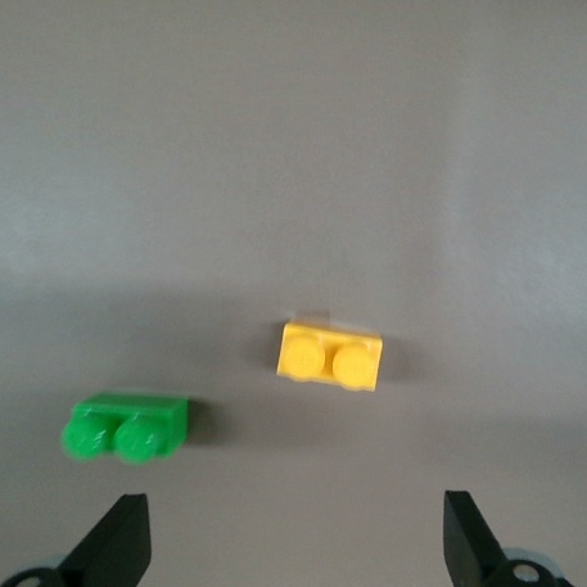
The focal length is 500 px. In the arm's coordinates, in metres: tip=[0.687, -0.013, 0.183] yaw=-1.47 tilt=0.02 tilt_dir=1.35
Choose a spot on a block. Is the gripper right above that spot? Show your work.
Block: pixel (321, 353)
Where the gripper would land: (320, 380)
Gap right in the image ≈ 0.003 m
Gap up in the image ≈ 0.027 m
Image right, in the arm's axes = (cos(yaw), sin(yaw)) = (cos(-1.47), sin(-1.47)) = (0.101, -0.995)
Image up, in the arm's axes = (-sin(yaw), cos(yaw)) = (0.995, 0.101)
Move = gap right × image right + gap up × image up = 0.003 × (0.101, -0.995) + 0.027 × (0.995, 0.101) = (0.027, 0.000) m
New position = tip + move = (0.687, -0.013) + (0.027, 0.000) = (0.714, -0.013) m
Distance to move = √(0.027² + 0.000²) = 0.027 m
Lined up (within 0.02 m)? 0.027 ≥ 0.02, so no
